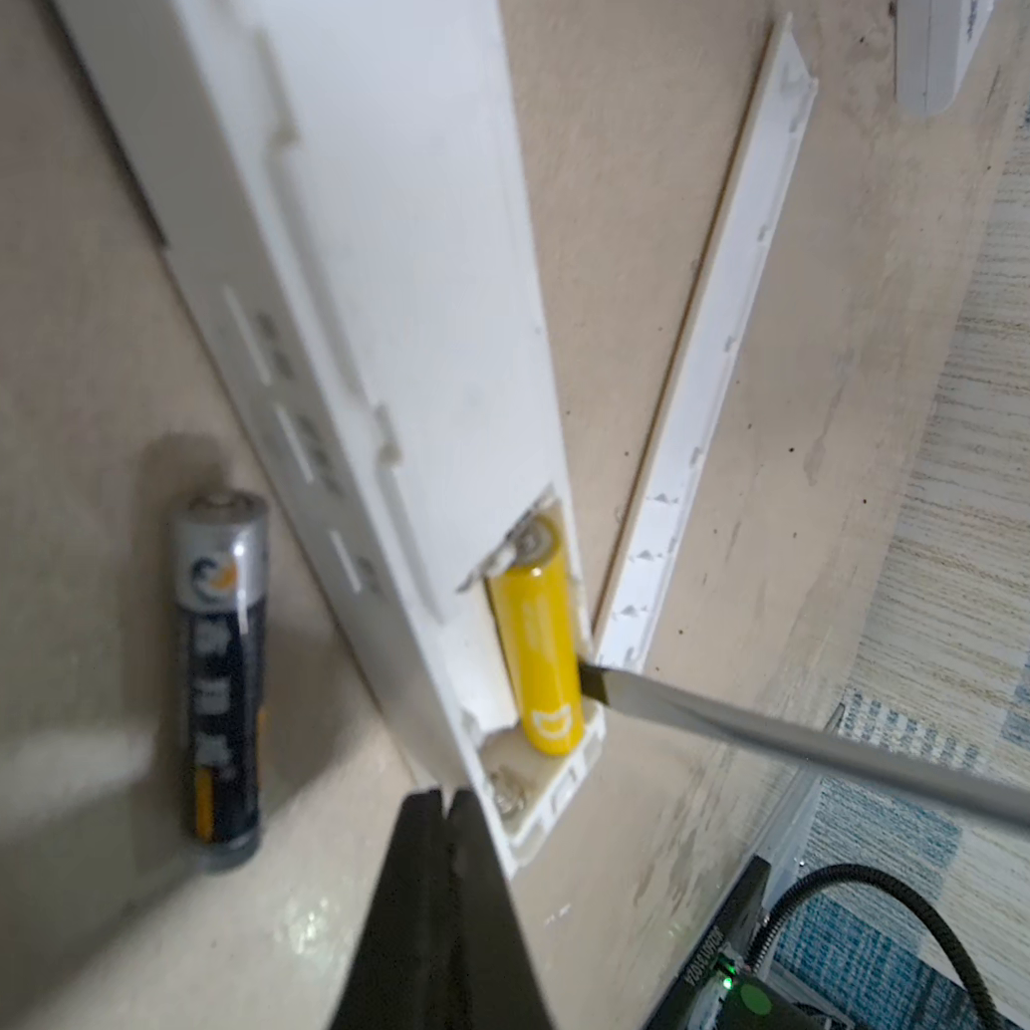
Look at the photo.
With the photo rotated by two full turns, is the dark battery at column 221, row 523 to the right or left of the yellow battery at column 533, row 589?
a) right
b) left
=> b) left
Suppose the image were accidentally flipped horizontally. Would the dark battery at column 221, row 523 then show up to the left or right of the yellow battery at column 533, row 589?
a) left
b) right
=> b) right
